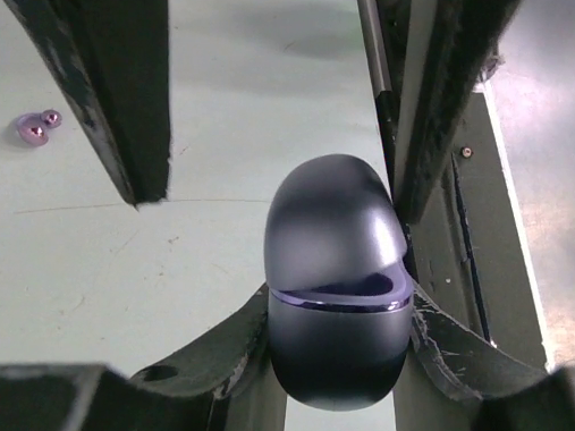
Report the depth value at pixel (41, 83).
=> Looks like 37.7 centimeters.
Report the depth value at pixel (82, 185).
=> Looks like 36.2 centimeters.
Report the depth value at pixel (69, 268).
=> Looks like 34.3 centimeters.
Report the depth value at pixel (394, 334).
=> Looks like 9.0 centimeters.
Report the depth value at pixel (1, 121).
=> Looks like 36.2 centimeters.
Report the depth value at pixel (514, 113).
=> Looks like 49.1 centimeters.
